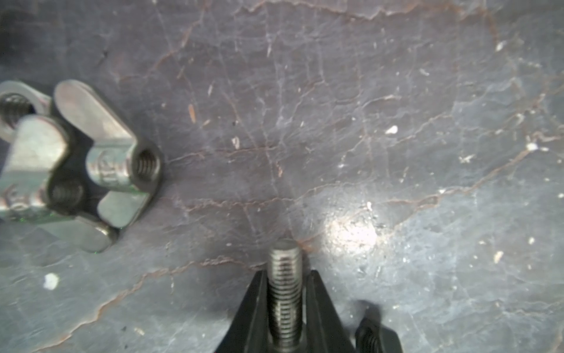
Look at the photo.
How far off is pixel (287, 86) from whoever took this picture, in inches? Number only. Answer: 3.3
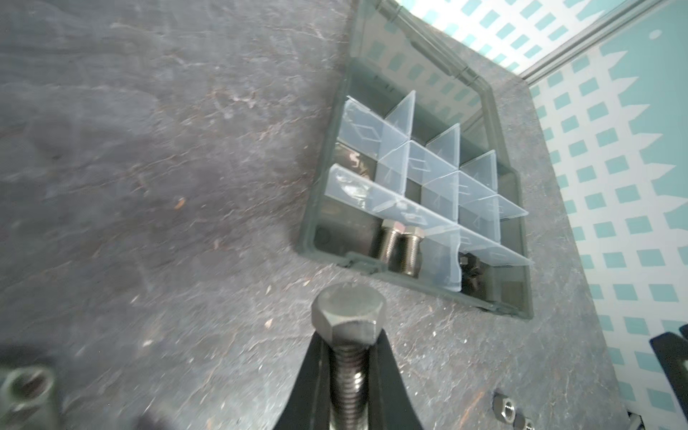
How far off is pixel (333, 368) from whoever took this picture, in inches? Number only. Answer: 2.9
